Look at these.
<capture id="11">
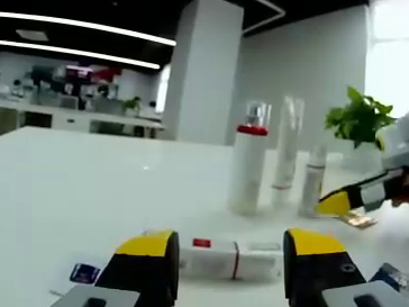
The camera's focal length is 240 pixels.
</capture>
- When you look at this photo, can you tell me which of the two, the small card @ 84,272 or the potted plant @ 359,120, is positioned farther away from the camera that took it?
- The potted plant
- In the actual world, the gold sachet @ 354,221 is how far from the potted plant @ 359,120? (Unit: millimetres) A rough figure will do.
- 739 mm
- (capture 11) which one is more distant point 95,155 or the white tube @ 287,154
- Point 95,155
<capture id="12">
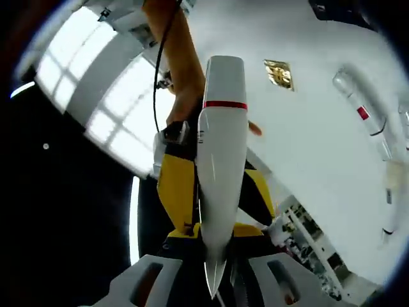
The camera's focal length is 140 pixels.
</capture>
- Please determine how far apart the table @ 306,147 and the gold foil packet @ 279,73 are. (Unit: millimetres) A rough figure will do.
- 219 mm
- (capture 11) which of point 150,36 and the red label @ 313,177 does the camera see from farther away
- Point 150,36
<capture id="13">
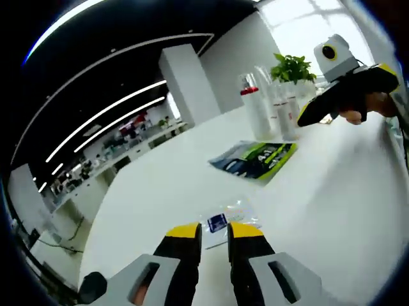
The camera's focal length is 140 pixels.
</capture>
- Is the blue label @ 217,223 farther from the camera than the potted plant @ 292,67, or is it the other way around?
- The potted plant
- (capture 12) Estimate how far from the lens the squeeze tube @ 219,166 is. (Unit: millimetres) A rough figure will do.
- 67 mm
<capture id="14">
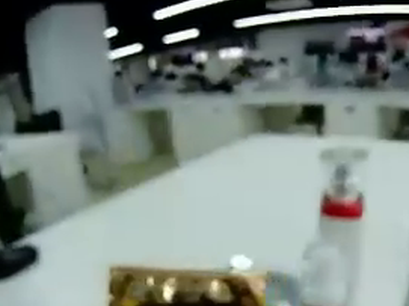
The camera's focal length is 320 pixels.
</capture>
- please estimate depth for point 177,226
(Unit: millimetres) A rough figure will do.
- 531 mm
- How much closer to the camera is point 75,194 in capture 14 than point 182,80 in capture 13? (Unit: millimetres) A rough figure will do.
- 345 mm
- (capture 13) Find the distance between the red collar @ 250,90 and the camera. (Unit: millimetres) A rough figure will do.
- 265 mm
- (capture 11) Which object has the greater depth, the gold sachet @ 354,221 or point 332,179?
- Point 332,179
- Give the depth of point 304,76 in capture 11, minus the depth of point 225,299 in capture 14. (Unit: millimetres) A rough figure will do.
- 2709 mm
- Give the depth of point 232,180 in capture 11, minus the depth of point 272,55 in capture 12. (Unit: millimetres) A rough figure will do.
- 184 mm
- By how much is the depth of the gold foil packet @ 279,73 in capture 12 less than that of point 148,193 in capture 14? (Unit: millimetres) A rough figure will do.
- 511 mm
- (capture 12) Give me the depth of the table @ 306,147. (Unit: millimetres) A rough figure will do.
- 307 mm
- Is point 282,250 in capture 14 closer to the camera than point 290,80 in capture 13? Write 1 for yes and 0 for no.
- 1
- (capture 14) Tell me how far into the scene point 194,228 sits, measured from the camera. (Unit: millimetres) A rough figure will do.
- 518 mm
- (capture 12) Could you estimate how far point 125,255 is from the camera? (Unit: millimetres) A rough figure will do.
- 1416 mm
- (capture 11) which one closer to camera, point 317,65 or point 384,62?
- Point 384,62
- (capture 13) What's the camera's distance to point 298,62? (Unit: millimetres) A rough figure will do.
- 642 mm
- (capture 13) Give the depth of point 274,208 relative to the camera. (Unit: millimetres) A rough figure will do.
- 136 mm
